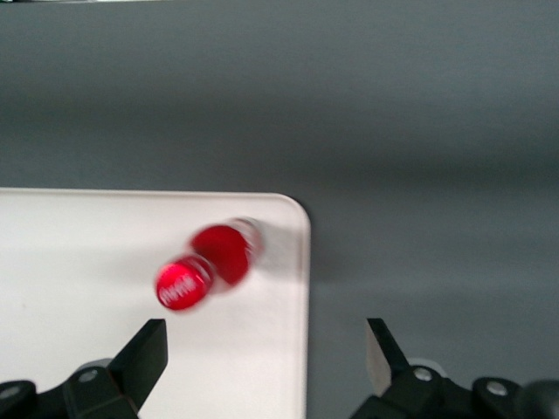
> Which is farther out, the spot at pixel (391, 369) or the spot at pixel (396, 25)?
A) the spot at pixel (396, 25) B) the spot at pixel (391, 369)
A)
> Of the spot at pixel (87, 398) and the spot at pixel (69, 285), which has the smaller depth?
A) the spot at pixel (87, 398) B) the spot at pixel (69, 285)
A)
> I need to know if the spot at pixel (9, 180) is closer than 80 cm to the camera.
A) No B) Yes
B)
